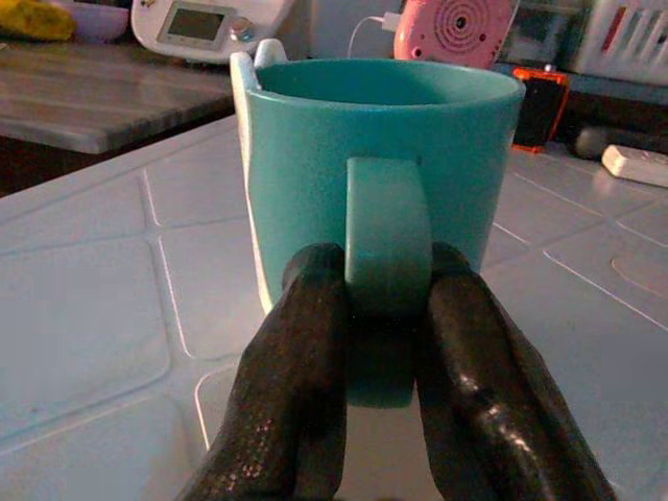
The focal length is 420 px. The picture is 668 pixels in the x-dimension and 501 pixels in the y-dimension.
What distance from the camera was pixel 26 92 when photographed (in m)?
0.438

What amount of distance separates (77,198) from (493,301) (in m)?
0.249

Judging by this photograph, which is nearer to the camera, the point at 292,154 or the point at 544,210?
the point at 292,154

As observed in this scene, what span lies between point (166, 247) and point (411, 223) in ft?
0.539

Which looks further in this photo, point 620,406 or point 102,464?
point 620,406

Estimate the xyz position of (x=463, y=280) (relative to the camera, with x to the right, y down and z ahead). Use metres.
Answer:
(0.022, 0.006, 0.072)

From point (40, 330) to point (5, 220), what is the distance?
98 millimetres

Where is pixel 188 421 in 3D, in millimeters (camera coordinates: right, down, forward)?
(-44, 51, 124)

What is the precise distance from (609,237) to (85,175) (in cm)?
36.5

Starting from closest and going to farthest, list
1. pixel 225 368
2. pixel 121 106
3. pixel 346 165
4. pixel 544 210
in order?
pixel 346 165 < pixel 225 368 < pixel 544 210 < pixel 121 106

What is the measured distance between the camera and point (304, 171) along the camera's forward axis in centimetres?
9.9

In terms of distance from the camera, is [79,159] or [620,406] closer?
[620,406]

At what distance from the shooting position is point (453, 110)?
0.301 feet

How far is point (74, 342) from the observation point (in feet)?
0.471

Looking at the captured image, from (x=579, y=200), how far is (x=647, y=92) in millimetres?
269

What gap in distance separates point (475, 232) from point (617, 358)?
0.376ft

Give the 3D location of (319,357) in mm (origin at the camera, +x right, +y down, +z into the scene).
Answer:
(-2, 16, 61)

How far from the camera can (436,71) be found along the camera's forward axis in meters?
0.164

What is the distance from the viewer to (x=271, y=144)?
10.3cm

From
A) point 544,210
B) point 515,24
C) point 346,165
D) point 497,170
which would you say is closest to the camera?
point 346,165

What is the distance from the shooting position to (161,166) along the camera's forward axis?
0.308m

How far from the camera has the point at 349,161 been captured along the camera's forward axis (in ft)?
0.303

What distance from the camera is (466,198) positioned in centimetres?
10.9
